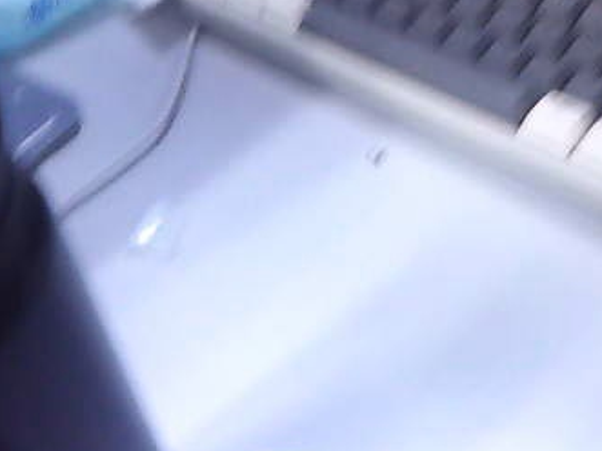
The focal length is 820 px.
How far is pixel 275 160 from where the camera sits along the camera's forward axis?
373mm

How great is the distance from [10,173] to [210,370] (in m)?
0.196

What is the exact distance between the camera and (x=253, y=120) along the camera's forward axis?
1.285ft

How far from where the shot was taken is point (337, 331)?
31.2 cm

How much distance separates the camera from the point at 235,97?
40.5 centimetres

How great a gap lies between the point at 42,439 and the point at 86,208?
235mm

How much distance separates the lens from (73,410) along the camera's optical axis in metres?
0.146

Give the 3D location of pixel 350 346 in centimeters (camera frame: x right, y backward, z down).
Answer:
(1.8, -30.7, 4.4)

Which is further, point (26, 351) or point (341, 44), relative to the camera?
point (341, 44)

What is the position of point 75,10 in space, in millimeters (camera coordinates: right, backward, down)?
(-117, -436, -113)

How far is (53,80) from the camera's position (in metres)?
0.422

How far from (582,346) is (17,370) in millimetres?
220

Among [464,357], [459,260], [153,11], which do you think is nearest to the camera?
[464,357]

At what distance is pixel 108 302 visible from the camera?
33.2 centimetres

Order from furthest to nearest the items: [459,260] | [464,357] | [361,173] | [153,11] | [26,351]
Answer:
[153,11]
[361,173]
[459,260]
[464,357]
[26,351]

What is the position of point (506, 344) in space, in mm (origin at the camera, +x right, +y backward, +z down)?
(75, -300, 43)

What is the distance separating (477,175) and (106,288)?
0.161 meters

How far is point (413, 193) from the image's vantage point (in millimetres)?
353

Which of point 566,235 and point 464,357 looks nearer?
point 464,357

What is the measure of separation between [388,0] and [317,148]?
0.252 feet

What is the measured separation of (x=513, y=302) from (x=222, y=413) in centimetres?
11.4

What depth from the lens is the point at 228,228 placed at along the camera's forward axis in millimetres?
350

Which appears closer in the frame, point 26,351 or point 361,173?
point 26,351
